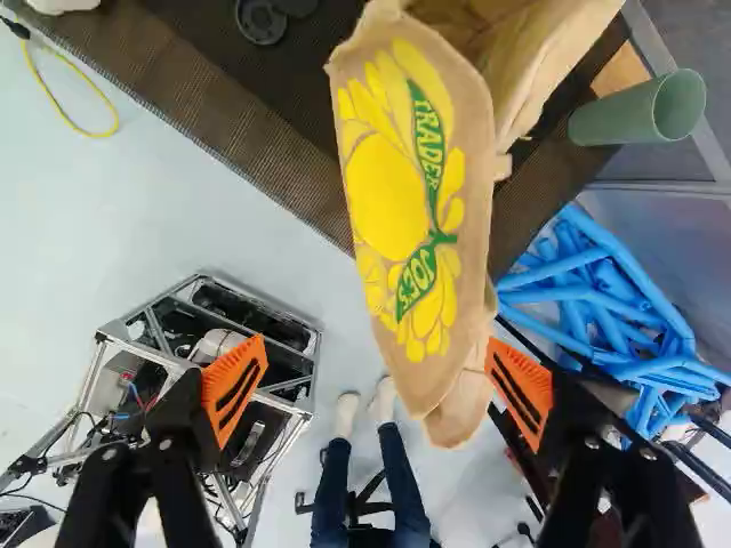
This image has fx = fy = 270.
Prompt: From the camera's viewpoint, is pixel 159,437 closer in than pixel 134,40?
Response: yes

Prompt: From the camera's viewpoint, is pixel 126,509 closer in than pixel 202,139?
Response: yes

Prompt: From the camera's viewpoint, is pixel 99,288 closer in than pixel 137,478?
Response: no

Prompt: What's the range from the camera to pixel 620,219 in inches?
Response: Somewhere near 38.8 inches.

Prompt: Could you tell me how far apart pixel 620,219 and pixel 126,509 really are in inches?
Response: They're about 53.8 inches apart.

